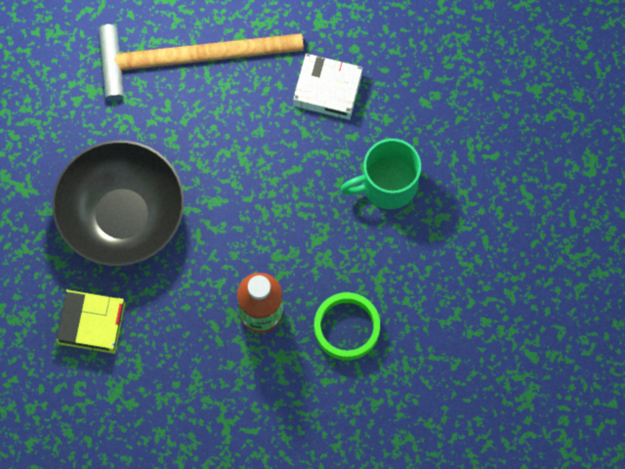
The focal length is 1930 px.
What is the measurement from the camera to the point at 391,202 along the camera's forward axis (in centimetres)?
276.8

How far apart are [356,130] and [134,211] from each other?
0.347 meters

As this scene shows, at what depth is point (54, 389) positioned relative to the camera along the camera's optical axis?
8.918 feet

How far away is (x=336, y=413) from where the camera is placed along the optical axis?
271.1 centimetres

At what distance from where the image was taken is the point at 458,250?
2.781 metres

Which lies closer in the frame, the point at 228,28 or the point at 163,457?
the point at 163,457

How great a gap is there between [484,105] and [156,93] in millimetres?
484

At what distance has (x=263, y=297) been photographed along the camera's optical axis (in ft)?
8.599

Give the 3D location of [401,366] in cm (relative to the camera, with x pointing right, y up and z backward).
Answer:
(12.6, -18.7, -273.1)

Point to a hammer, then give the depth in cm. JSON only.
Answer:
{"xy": [181, 55], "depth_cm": 283.8}

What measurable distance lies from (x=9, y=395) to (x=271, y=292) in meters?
0.406

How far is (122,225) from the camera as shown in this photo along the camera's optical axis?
2784mm

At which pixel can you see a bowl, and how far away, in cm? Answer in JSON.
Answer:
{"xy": [118, 202], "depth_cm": 279.3}

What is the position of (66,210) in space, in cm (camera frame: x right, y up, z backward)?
(-35.2, 3.4, -276.4)

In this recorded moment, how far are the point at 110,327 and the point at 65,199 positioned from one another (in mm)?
200

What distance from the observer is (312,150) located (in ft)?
9.260

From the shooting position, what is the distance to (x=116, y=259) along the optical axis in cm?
274.5
